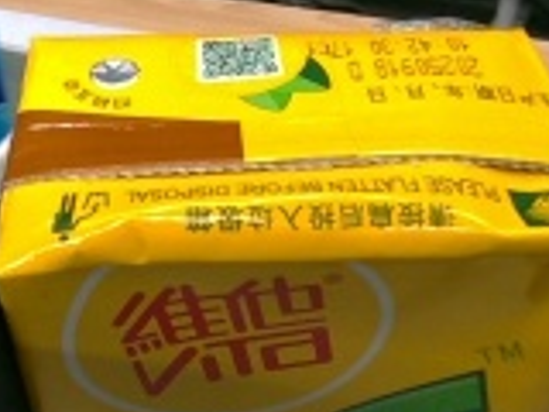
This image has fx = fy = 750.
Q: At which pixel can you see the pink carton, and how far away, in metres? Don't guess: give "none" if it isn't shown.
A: none
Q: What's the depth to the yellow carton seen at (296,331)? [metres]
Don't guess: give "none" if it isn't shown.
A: 0.070
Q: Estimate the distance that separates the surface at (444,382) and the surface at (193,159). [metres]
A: 0.034
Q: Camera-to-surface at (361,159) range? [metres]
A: 0.070
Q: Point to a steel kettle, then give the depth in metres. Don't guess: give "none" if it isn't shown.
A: none
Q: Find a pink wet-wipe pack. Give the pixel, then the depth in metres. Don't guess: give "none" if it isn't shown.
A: none
